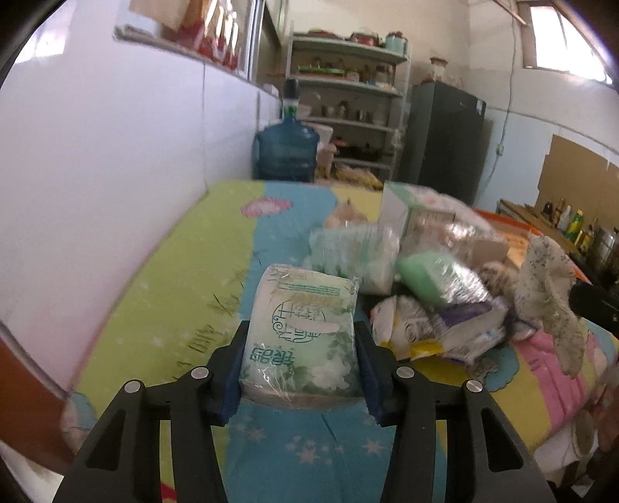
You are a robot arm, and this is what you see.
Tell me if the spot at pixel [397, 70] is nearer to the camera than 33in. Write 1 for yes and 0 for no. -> 0
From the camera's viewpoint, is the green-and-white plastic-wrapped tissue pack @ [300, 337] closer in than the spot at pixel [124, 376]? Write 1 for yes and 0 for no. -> 1
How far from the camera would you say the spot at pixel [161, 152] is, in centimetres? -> 25.2cm, roughly.
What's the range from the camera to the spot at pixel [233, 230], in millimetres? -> Looks like 288mm.
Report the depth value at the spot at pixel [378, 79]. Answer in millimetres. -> That's 1628mm.
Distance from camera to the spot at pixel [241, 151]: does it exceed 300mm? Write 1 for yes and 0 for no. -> 1
